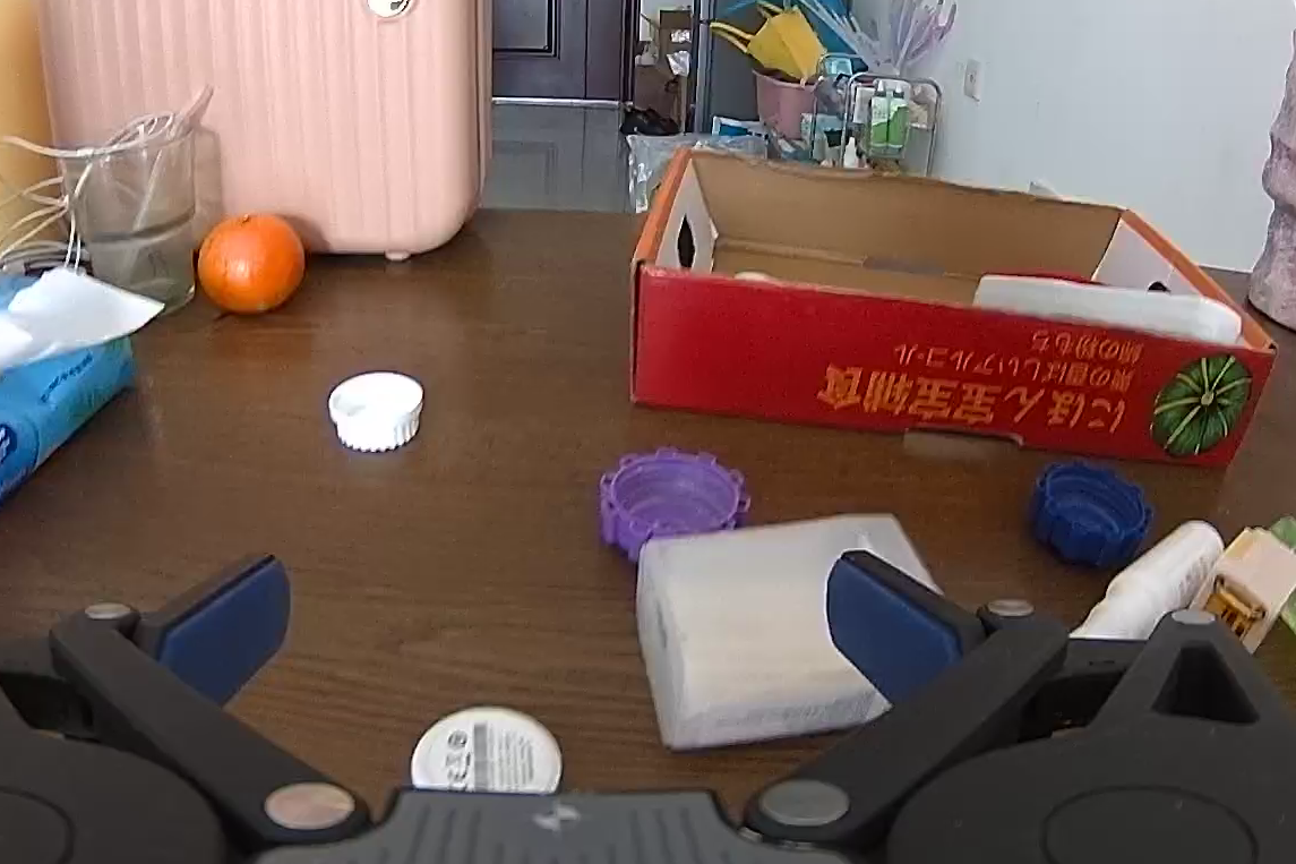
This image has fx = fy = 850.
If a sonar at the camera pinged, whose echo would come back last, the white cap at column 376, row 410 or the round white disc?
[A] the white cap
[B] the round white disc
A

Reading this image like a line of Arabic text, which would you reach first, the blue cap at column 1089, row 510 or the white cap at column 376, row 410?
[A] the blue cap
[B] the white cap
A

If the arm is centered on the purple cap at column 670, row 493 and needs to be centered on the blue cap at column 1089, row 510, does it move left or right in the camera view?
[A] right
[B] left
A

